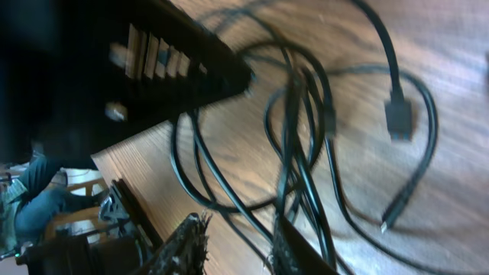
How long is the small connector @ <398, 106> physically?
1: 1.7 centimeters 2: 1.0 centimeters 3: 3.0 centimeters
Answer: 3
